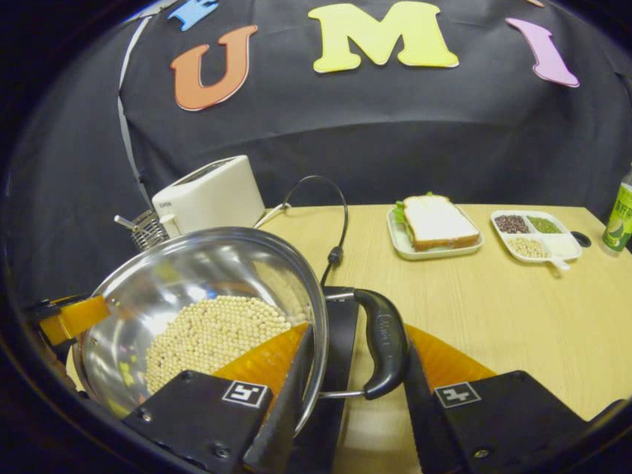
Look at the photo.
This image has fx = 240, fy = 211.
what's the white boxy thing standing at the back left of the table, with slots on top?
it's a toaster.
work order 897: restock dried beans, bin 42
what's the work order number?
work order 897
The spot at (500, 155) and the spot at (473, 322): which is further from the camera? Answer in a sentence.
The spot at (500, 155) is further away.
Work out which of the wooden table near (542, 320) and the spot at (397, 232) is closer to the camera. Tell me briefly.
The wooden table near (542, 320).
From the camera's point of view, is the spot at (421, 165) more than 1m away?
no
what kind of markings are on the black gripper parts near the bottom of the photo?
black and white square tags
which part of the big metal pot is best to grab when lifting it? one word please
handle
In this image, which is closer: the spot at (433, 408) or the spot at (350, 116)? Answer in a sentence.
The spot at (433, 408) is nearer the lens.
